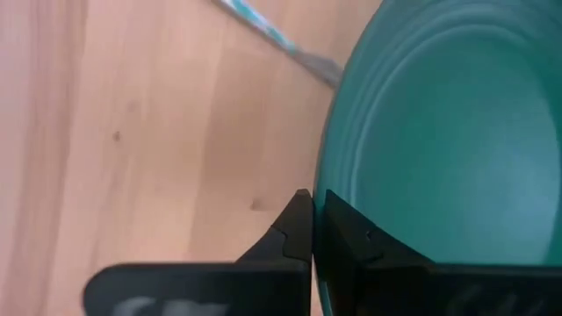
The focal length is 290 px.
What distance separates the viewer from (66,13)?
0.611 feet

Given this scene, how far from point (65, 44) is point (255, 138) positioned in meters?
0.14

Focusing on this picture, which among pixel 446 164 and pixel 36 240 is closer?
pixel 446 164

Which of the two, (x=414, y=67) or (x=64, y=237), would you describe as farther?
(x=64, y=237)

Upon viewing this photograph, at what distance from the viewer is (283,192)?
23.5 centimetres

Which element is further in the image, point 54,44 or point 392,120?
point 54,44

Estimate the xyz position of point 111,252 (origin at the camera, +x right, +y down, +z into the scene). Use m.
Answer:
(-0.114, 0.065, 0.190)

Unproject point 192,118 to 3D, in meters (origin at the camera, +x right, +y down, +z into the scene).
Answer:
(-0.065, -0.028, 0.211)

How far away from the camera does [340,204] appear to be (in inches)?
3.42

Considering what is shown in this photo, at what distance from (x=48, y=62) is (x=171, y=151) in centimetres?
9.6

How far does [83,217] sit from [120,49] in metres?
0.12

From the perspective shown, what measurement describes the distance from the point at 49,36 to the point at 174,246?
163 millimetres

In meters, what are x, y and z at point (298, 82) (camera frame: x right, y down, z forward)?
(0.015, -0.063, 0.247)

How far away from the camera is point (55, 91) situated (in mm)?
184

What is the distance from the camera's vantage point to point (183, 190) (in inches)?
8.06

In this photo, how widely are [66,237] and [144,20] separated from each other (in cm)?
15.5

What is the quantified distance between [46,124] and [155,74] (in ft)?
0.24

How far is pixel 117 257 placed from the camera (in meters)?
0.19

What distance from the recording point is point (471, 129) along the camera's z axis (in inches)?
5.39

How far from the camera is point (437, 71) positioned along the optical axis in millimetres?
127

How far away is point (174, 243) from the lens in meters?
0.20
